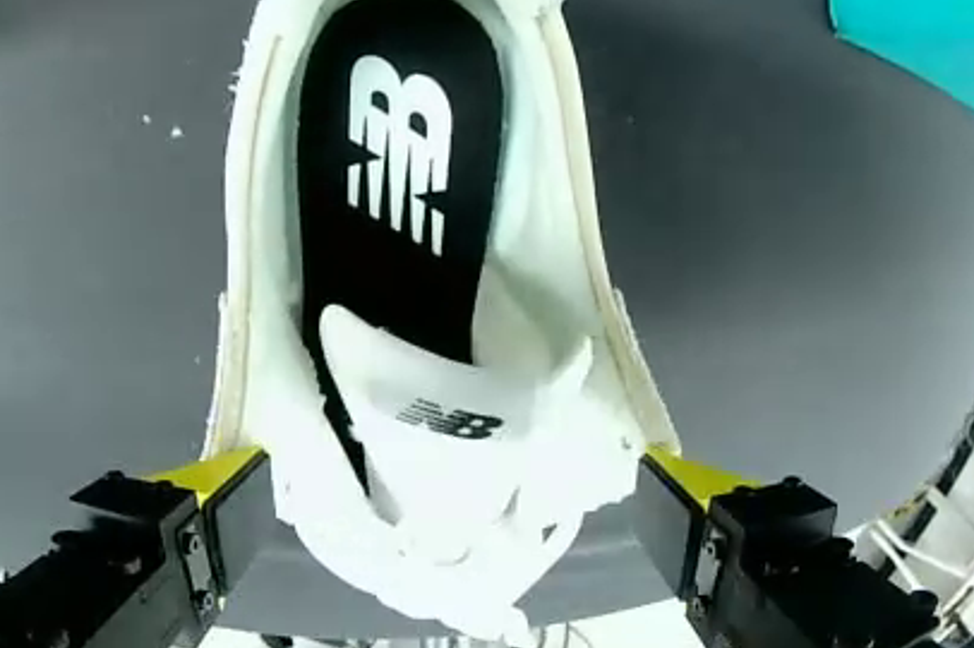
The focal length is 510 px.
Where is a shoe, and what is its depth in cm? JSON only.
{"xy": [445, 277], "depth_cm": 15.8}
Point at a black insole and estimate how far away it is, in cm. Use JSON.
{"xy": [401, 73], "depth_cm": 13.0}
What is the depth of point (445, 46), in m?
0.13
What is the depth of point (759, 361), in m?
0.24
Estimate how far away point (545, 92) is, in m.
0.10
